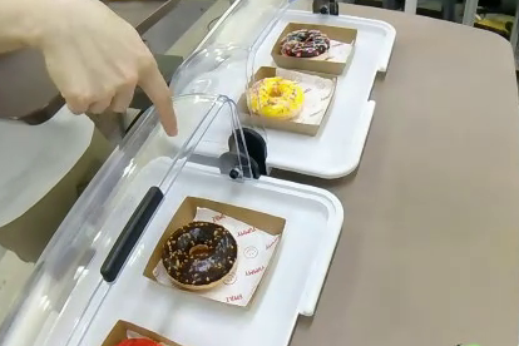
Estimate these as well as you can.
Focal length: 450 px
To pick up the chocolate donut @ (198, 255), how wide is it across in m?
0.091
In this picture, how far from the camera is the chocolate donut @ (198, 255) in m?
0.537
What's the z-distance of the brown cardboard box @ (337, 33) from the camera in m?
0.837
How much is the distance from the brown cardboard box @ (337, 33) to the chocolate donut @ (198, 255) in m?
0.558
